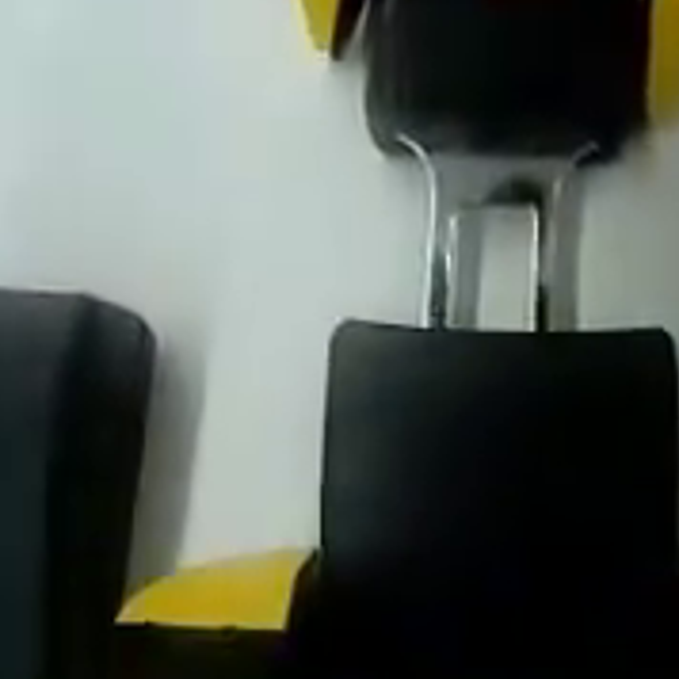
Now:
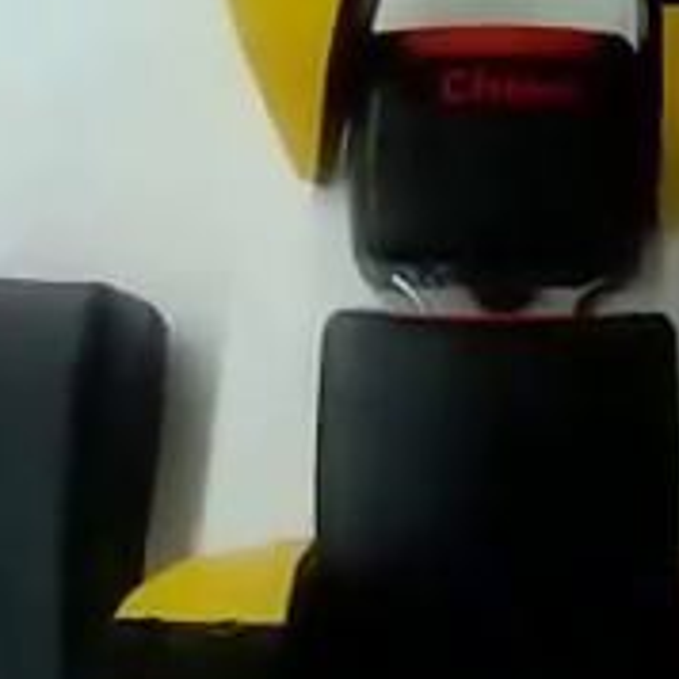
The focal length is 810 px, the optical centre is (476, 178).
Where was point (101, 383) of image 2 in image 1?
[87, 392]
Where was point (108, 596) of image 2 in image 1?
[101, 602]
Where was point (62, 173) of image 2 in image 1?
[58, 180]
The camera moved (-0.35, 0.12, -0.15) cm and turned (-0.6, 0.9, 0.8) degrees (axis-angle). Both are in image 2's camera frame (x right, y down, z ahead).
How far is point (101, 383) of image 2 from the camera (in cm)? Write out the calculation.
In image 1: (87, 392)
Lens distortion: too large to triangulate
Depth ≈ 11.4 cm
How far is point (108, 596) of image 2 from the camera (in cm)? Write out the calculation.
In image 1: (101, 602)
Lens distortion: too large to triangulate
Depth ≈ 10.6 cm
